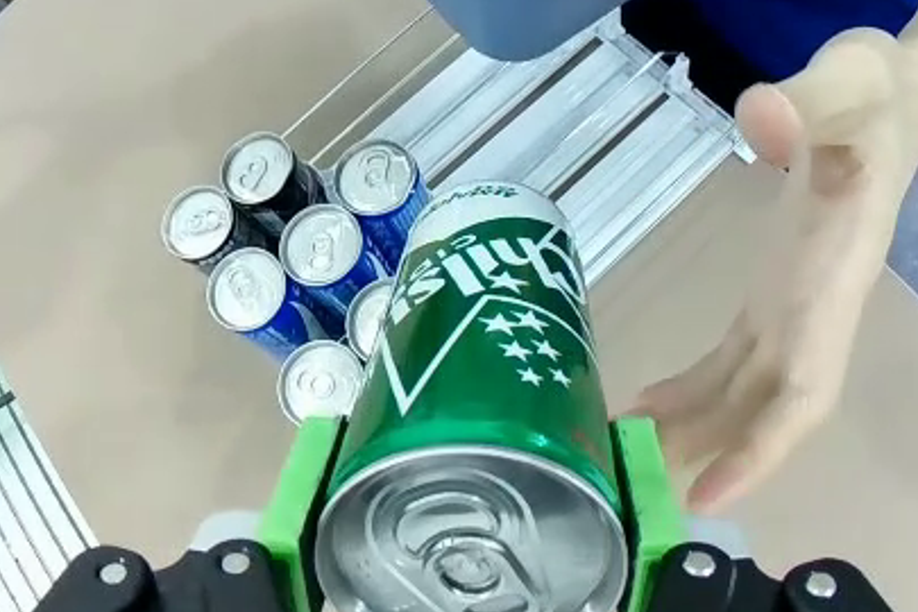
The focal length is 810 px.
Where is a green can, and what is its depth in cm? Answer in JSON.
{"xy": [470, 538], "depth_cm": 11.0}
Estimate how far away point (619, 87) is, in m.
0.636
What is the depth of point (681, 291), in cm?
57.7
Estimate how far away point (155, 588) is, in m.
0.099
